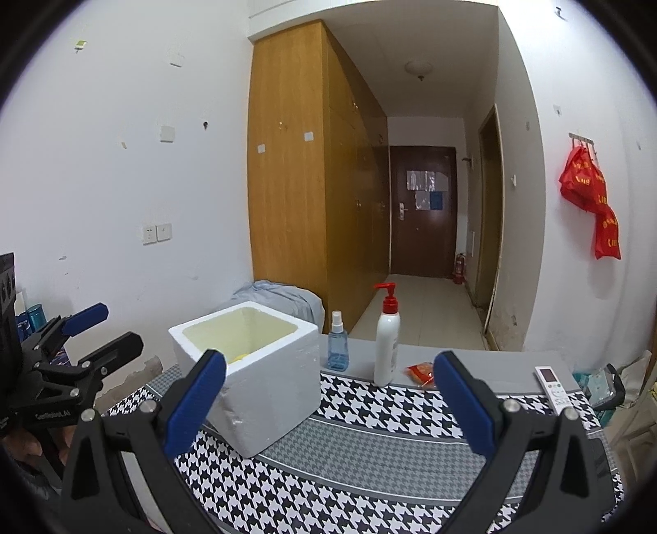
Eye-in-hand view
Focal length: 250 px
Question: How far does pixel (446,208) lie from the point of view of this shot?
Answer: Around 133.1 inches.

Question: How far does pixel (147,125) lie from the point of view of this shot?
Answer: Around 32.2 inches.

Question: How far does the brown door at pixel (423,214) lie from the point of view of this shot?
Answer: Around 139.4 inches.

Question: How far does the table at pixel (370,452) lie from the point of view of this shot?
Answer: Around 11.8 inches.

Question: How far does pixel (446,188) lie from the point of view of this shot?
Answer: Around 129.9 inches.

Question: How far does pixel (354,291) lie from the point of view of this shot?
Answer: Around 87.4 inches.

